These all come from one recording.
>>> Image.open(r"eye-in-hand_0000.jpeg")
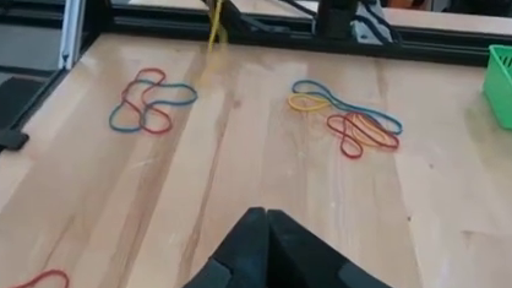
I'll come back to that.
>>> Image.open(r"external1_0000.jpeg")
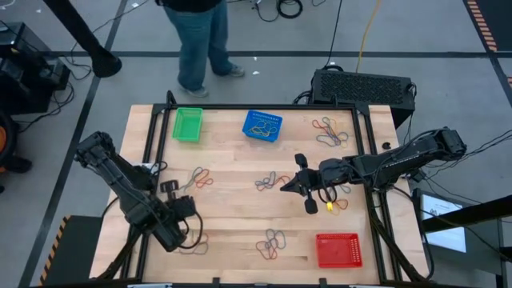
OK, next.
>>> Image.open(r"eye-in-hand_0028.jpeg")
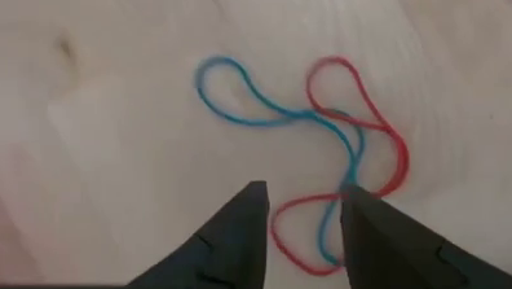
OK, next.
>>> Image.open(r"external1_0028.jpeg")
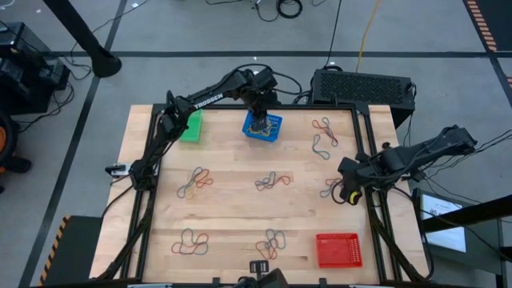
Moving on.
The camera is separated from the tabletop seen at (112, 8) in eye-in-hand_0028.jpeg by 21.6 centimetres.
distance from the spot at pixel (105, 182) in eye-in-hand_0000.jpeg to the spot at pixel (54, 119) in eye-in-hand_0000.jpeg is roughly 12.6 centimetres
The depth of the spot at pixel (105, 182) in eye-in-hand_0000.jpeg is 38.2 centimetres.
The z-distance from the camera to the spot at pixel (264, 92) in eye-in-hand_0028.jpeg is 21.2 centimetres.
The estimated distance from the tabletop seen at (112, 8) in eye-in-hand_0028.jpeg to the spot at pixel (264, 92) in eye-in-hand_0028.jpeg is 9.1 centimetres.
